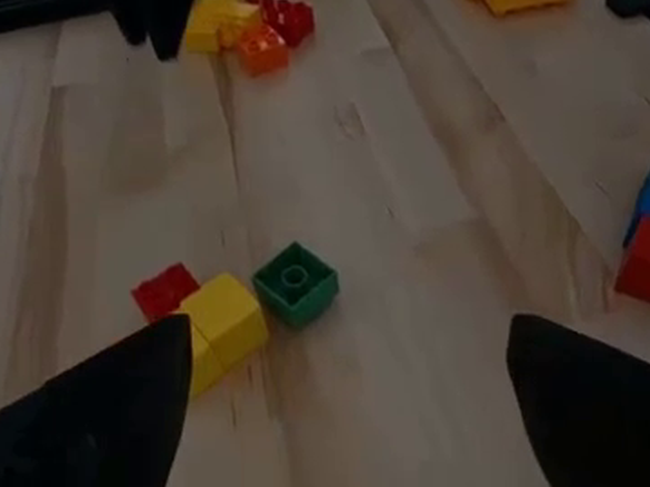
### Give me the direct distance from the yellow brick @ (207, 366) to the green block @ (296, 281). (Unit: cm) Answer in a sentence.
The yellow brick @ (207, 366) and the green block @ (296, 281) are 6.3 cm apart.

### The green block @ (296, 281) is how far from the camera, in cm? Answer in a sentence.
Measured from the camera, the green block @ (296, 281) is 30.8 cm away.

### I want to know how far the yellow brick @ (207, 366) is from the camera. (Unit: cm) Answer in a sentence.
Seen from the camera, the yellow brick @ (207, 366) lies at a depth of 28.2 cm.

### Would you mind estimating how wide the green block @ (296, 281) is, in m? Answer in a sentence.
The true width of the green block @ (296, 281) is 0.036 m.

